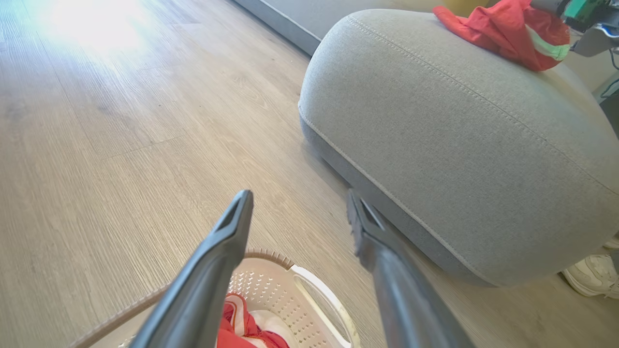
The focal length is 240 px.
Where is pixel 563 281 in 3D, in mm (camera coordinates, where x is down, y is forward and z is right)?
(320, 601, 707)

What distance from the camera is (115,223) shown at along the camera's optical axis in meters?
0.403

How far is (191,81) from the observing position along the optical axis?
2.334 ft

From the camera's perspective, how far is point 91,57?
654 mm

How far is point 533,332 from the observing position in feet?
1.558

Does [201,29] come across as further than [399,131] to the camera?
Yes

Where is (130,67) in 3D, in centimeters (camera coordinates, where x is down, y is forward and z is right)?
(-28.6, 67.4, -51.2)

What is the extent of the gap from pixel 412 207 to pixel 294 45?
952 millimetres

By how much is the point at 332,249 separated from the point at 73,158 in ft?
1.805

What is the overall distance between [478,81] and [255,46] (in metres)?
0.874

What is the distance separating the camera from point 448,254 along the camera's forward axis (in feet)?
1.404

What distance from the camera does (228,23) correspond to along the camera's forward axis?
3.429 ft

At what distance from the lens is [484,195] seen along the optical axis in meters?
0.348

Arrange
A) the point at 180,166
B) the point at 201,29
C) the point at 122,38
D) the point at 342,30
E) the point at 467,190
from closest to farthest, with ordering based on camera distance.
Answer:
the point at 467,190
the point at 342,30
the point at 180,166
the point at 122,38
the point at 201,29

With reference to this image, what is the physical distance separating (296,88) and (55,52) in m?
0.705

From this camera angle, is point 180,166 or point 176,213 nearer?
point 176,213

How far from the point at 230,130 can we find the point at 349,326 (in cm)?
52.2

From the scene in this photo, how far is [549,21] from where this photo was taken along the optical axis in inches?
12.46

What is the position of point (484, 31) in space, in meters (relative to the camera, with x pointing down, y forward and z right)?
(-0.217, 0.368, 0.287)

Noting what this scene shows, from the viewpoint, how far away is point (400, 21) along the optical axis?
1.348 ft

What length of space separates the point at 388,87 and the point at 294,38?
787 mm

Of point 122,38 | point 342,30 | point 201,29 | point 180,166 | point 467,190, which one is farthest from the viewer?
point 201,29

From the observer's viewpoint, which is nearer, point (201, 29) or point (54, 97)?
point (54, 97)
